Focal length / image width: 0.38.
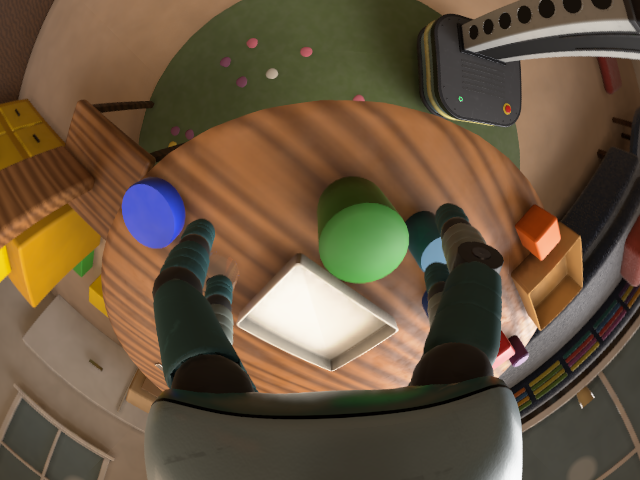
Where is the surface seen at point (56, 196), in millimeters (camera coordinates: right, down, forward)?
(-758, -125, 385)

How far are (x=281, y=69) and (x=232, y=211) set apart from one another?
85.0 centimetres

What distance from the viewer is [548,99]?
794mm

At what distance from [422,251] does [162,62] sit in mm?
1317

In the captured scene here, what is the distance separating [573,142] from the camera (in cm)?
89.3

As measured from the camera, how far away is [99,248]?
4.049 ft

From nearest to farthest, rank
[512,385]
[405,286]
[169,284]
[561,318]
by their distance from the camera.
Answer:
[169,284], [405,286], [561,318], [512,385]

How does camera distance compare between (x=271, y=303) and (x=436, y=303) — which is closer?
(x=436, y=303)

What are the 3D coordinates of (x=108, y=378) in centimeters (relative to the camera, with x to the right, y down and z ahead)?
(-213.0, 139.5, 147.0)

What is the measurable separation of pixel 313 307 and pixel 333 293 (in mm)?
43

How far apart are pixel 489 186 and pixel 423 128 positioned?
0.14 m

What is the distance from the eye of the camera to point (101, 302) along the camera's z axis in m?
1.20

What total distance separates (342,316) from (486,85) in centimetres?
95.4

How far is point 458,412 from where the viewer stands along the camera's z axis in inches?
1.02

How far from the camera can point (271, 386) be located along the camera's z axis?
0.52 metres

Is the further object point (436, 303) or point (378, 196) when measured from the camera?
point (378, 196)

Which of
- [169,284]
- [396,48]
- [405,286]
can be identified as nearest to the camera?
[169,284]

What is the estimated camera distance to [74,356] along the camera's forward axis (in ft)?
4.25

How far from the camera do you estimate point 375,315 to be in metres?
0.36

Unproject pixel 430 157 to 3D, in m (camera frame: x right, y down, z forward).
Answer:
(0.139, -0.104, 0.270)

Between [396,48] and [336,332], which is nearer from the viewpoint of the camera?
[336,332]

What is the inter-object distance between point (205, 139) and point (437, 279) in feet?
0.94

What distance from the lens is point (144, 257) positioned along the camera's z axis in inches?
13.19
